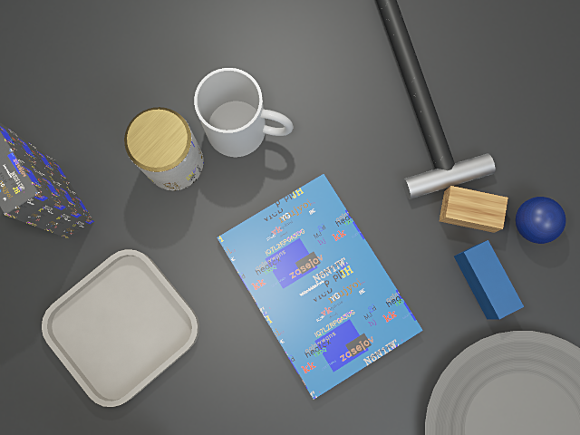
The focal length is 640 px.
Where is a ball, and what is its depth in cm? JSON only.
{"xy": [540, 219], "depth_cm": 74.1}
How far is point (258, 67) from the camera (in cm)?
82.8
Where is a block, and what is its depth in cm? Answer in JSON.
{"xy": [473, 209], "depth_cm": 76.4}
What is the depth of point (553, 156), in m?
0.810
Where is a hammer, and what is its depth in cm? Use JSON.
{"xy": [427, 117], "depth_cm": 79.2}
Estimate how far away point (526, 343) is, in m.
0.756
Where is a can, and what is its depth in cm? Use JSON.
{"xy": [164, 148], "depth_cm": 69.7}
